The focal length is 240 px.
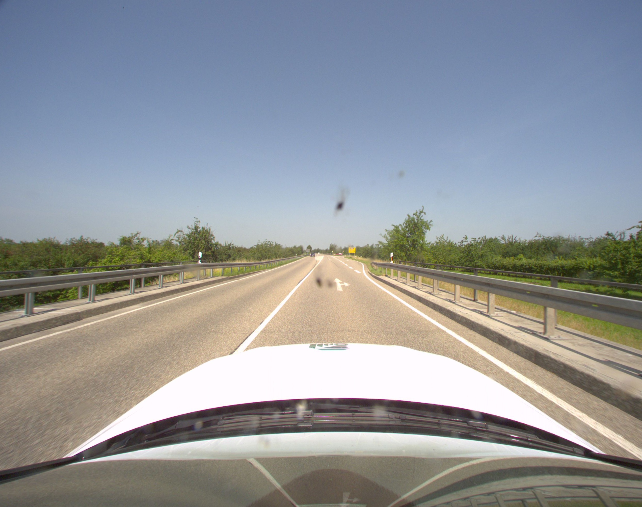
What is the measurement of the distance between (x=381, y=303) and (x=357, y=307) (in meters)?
0.86

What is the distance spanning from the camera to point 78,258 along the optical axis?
25.6 m

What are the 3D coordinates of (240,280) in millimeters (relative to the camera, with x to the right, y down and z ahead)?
(-4737, 1546, 13371)

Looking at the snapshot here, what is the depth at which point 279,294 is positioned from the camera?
8.53m

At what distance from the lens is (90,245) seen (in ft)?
96.4

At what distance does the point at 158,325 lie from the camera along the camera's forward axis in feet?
16.5

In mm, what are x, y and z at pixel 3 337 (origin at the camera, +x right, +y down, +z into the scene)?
(-5617, 1466, 4190)

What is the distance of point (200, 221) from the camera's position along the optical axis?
1160 inches

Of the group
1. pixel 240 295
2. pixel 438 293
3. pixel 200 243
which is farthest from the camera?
pixel 200 243

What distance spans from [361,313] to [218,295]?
210 inches

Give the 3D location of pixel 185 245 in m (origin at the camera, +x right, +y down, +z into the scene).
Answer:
(-16.11, -0.78, 27.56)

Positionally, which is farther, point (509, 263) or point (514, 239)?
point (514, 239)

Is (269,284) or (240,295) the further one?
(269,284)

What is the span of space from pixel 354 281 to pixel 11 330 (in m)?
10.8

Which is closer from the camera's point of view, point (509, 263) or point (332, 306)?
point (332, 306)

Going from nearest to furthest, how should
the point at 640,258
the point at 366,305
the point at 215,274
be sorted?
1. the point at 366,305
2. the point at 215,274
3. the point at 640,258

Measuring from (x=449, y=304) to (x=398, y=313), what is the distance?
1285 millimetres

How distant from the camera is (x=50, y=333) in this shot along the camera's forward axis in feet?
14.9

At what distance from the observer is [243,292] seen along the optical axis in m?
8.97

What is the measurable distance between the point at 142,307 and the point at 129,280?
1659 millimetres

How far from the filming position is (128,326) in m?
5.03

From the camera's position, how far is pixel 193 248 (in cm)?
2815

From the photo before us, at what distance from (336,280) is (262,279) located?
4324mm
